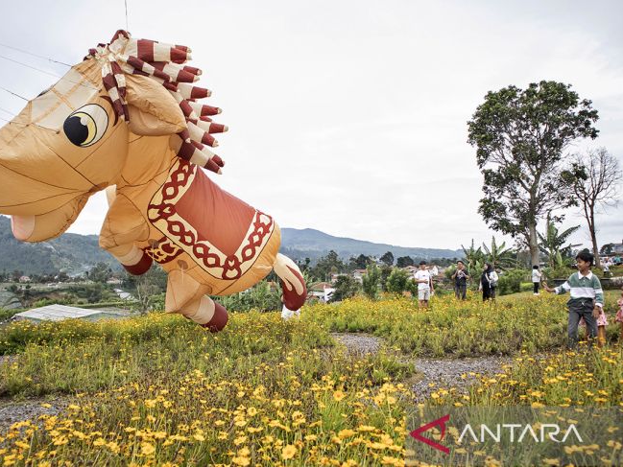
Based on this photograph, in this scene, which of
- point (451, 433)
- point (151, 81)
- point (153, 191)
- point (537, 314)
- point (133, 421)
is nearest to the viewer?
point (451, 433)

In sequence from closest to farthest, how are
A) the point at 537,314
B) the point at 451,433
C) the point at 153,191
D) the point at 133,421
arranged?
the point at 451,433, the point at 133,421, the point at 153,191, the point at 537,314

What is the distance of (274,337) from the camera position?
702 centimetres

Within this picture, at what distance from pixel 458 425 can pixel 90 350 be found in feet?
18.3

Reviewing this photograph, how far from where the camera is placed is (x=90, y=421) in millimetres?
3298

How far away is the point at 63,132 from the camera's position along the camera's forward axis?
4168 mm

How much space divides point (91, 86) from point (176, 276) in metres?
2.67

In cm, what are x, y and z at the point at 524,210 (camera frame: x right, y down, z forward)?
(1249, -135, 2480)

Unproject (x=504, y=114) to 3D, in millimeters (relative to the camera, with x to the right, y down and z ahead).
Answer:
(11125, -6868, 24367)

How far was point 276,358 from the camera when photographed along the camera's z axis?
5.74 metres

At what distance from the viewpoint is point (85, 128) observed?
14.0ft

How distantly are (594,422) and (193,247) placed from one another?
4580mm

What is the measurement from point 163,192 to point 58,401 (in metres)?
2.72

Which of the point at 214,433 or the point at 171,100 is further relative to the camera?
the point at 171,100

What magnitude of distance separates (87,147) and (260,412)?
325cm

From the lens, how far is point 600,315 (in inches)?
253

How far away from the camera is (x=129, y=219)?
5.51 m

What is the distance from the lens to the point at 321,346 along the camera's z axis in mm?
6926

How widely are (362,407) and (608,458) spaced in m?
1.55

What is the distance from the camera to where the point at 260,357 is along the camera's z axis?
5.83 metres

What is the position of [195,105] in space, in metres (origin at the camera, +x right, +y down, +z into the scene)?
(-1.47, -1.63, 5.21)

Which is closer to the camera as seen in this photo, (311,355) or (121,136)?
(121,136)

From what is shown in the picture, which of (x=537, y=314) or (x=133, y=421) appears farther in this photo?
(x=537, y=314)
